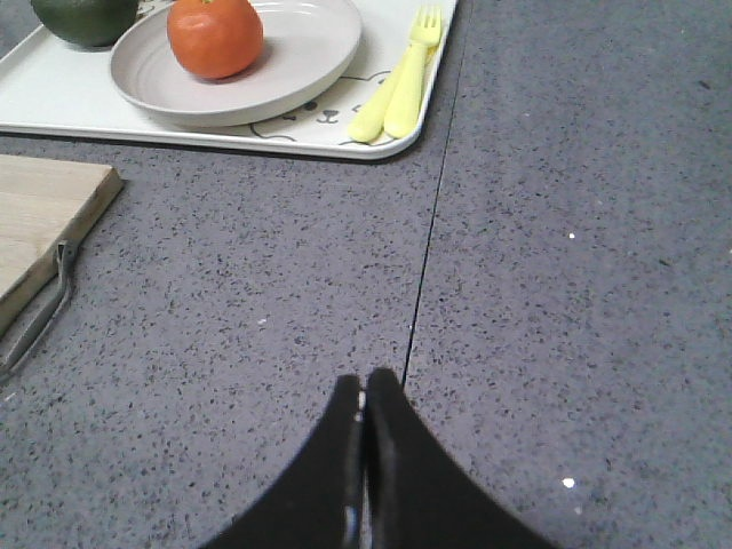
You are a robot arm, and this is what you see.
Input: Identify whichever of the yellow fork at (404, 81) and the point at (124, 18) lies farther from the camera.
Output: The point at (124, 18)
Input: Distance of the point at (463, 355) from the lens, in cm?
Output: 27.7 cm
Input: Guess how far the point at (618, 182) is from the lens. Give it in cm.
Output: 34.4 cm
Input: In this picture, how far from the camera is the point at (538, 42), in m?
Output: 0.455 m
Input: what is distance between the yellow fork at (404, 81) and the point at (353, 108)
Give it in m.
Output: 0.041 m
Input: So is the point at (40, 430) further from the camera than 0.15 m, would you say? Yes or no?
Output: Yes
